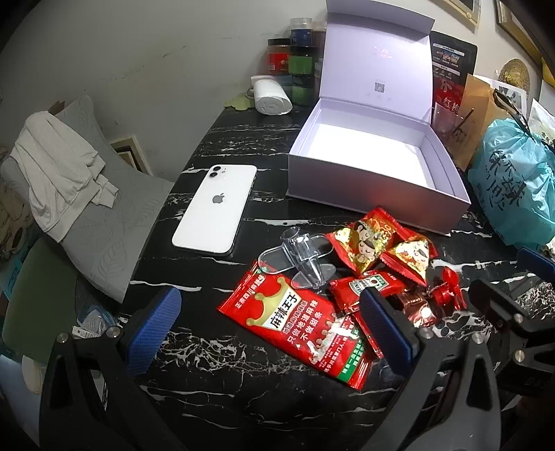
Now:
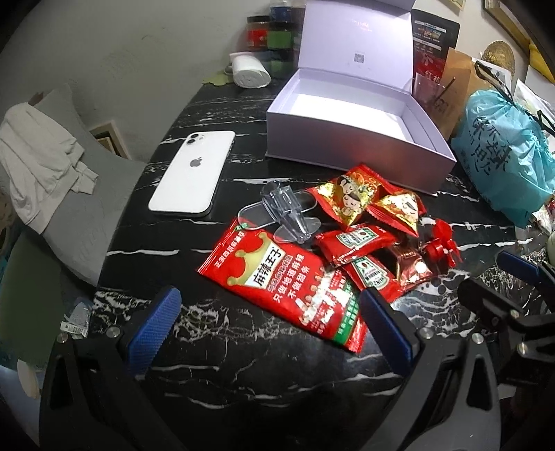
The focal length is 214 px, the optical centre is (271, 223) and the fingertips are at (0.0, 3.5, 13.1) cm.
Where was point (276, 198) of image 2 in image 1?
[295, 246]
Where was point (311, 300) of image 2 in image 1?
[321, 343]
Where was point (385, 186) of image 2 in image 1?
[400, 232]
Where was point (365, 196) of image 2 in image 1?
[379, 244]
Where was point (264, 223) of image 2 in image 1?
[282, 268]
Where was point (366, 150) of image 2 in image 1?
[384, 193]
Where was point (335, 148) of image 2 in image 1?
[354, 192]
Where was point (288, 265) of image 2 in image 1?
[303, 310]
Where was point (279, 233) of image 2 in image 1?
[296, 279]
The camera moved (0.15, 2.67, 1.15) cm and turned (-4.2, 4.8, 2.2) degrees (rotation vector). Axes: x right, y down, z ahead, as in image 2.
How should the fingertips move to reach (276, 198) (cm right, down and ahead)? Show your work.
Match in image 1: (295, 246)
Lens distortion: small
Corrected for the turn = (295, 246) rotated by (4.2, -4.8, -2.2) degrees = (277, 230)
Parallax in y = 230 - 198 = 32 px
Pixels from centre = 230 - 223 = 7 px
Depth = (focal length · move down - pixels from centre · move ahead) / parallax = (214 · 2.67 - 7 · 1.15) / 32 = (571.38 - 8.05) / 32 = 563.33 / 32 = 17.6 cm
Right of the camera = (x - centre x) · depth / focal length = (276 - 271) · 17.6 / 214 = 0.4 cm
Down from the camera = (y - centre y) · depth / focal length = (198 - 223) · 17.6 / 214 = -2.1 cm
Offset = (right, down, depth) - fingertips = (0.4, -2.1, 17.6) - (0.0, 3.5, 13.1) = (0.4, -5.6, 4.5) cm
Between the fingers? no
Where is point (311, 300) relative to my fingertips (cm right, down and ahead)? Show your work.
Match in image 1: (321, 343)
Lens distortion: too large to triangulate
Depth by eye ≈ 14.3 cm
Right of the camera ≈ 2.9 cm
Down from the camera ≈ 5.4 cm
Offset = (right, down, depth) - fingertips = (2.9, 5.4, 14.3) - (0.0, 3.5, 13.1) = (2.9, 1.9, 1.2) cm
Between the fingers? no
